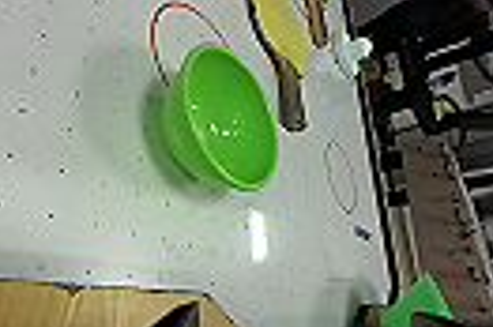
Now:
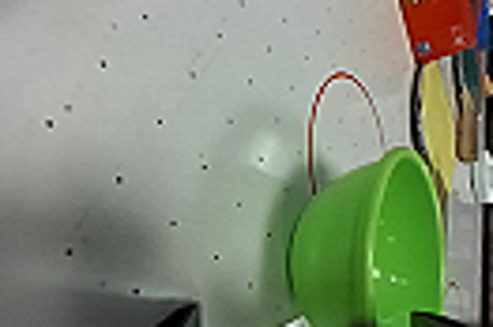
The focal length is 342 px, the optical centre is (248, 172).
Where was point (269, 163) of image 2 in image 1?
[126, 82]
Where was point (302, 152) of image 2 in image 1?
[153, 68]
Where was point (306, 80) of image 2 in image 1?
[138, 16]
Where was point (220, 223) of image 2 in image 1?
[103, 126]
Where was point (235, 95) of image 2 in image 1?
[81, 42]
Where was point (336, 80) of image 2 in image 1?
[168, 9]
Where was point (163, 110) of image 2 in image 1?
[33, 64]
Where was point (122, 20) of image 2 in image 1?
out of view
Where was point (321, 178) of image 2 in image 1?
hidden
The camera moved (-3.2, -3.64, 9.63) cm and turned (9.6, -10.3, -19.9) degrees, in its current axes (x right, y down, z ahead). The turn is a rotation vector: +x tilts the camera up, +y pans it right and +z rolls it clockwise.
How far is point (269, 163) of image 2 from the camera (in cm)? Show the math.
Same point in image 1: (126, 82)
Lens distortion: small
With the camera's turn undone = (126, 82) rotated by (-9.6, 10.3, 19.9) degrees = (219, 119)
Shift in x = 219 - 269 = -50 px
Pixels from centre = 219 - 248 = -29 px
Depth = (focal length * move right - pixels from centre * move ahead) / shift = (342 * (-3.2) - (-29) * 9.63) / (-50) = (-1094.4 - (-279.27)) / (-50) = -815.13 / (-50) = 16.3 cm
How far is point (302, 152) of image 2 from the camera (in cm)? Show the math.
Same point in image 1: (153, 68)
Lens distortion: small
With the camera's turn undone = (153, 68) rotated by (-9.6, 10.3, 19.9) degrees = (247, 115)
Shift in x = 247 - 302 = -55 px
Pixels from centre = 247 - 248 = -1 px
Depth = (focal length * move right - pixels from centre * move ahead) / shift = (342 * (-3.2) - (-1) * 9.63) / (-55) = (-1094.4 - (-9.63)) / (-55) = -1084.77 / (-55) = 19.7 cm
